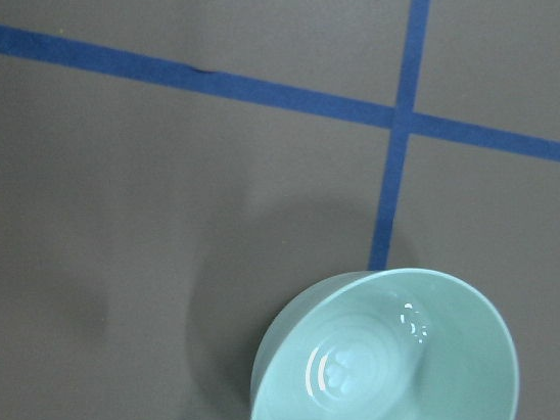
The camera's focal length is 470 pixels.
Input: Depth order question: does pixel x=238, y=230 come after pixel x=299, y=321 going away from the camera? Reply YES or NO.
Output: YES
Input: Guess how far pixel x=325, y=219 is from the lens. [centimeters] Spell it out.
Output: twenty-two centimetres
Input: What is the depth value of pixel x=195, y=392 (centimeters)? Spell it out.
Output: twenty-one centimetres
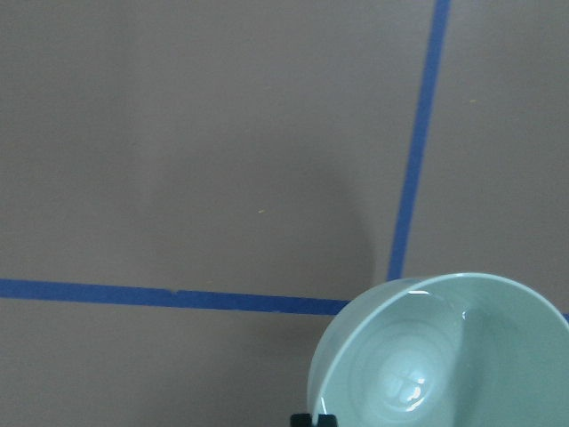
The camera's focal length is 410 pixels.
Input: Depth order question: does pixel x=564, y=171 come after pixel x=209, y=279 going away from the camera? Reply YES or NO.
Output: YES
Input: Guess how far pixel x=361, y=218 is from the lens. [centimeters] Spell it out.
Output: twenty-five centimetres
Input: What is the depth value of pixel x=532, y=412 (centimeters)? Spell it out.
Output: nineteen centimetres
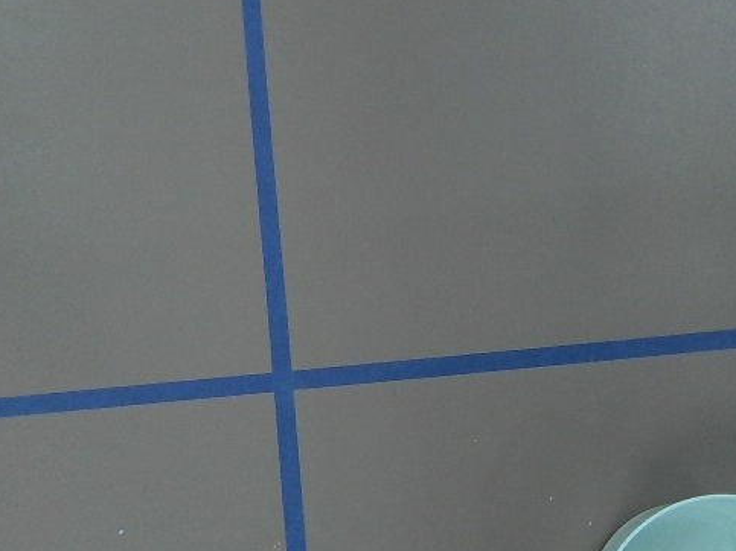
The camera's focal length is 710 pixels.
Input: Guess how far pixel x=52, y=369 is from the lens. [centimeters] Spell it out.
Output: thirty-six centimetres
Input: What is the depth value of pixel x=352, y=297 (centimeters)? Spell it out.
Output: thirty-seven centimetres
